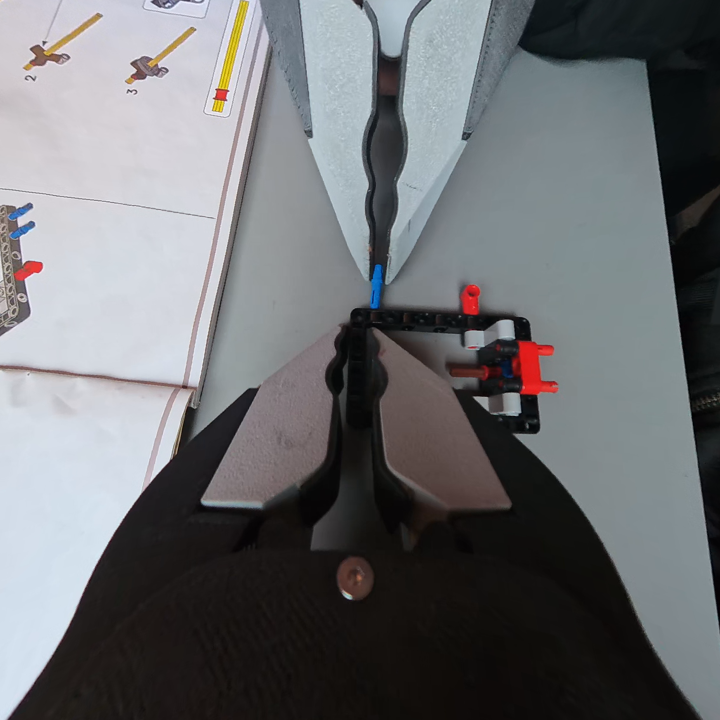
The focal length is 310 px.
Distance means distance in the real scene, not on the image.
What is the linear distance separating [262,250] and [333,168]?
55mm

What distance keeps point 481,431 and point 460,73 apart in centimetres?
12.1

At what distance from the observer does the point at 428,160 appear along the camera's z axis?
121mm

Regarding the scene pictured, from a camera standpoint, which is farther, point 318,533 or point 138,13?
point 138,13

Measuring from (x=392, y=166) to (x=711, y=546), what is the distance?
269 millimetres

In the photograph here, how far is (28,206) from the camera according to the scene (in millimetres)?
147

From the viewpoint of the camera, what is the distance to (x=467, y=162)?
0.185 meters

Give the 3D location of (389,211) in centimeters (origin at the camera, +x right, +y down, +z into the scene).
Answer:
(1.7, -8.2, 17.2)

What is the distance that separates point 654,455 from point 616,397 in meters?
0.032

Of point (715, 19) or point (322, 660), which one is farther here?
point (715, 19)

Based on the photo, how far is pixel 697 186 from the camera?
12.02 inches

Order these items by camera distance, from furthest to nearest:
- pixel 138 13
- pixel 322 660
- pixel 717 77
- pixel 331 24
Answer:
pixel 717 77 > pixel 138 13 > pixel 331 24 > pixel 322 660

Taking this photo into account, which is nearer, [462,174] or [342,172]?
[342,172]

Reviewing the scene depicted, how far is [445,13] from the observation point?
0.333 feet

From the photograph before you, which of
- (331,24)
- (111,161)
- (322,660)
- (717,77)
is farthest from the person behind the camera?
(717,77)

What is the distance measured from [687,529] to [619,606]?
0.155 meters

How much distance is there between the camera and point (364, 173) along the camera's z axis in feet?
0.414

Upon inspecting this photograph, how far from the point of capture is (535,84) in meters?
0.205

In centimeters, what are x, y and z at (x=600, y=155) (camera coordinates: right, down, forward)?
(15.1, -12.9, 19.7)

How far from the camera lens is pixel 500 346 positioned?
133 mm

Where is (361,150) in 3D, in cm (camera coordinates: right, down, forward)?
(0.1, -8.2, 12.3)

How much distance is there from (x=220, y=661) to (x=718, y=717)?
0.219 m

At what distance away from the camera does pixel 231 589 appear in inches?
1.90
